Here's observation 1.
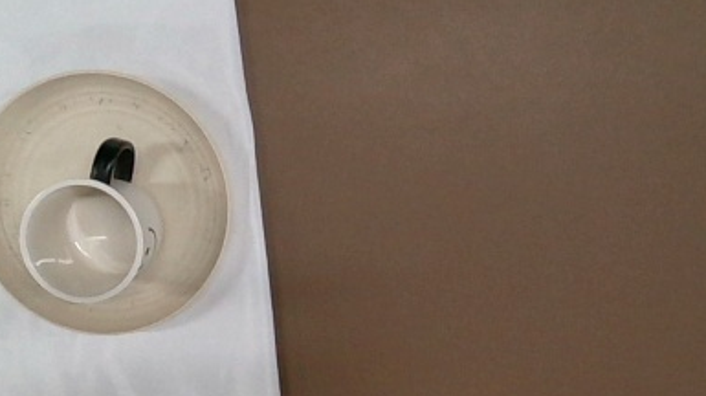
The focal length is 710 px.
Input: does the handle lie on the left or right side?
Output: Left
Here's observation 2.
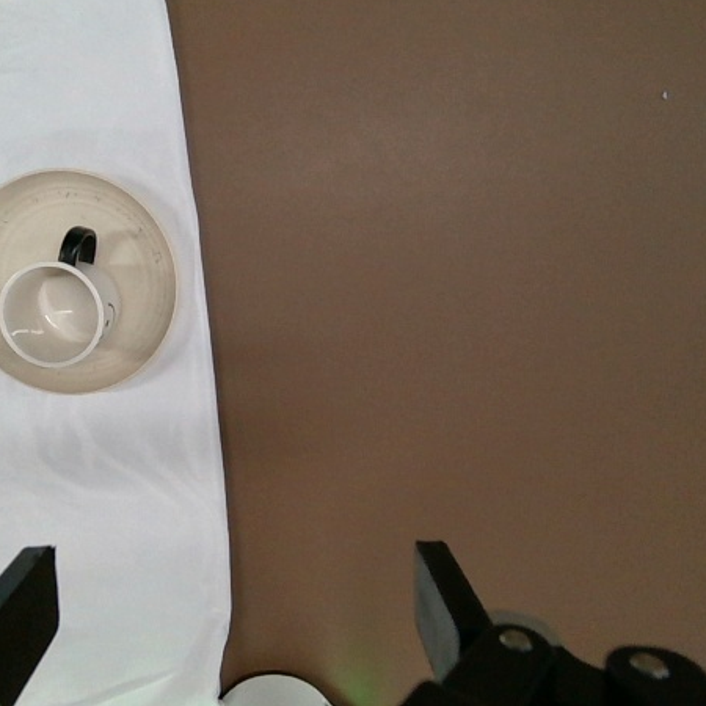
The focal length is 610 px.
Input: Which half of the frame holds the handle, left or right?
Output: Left
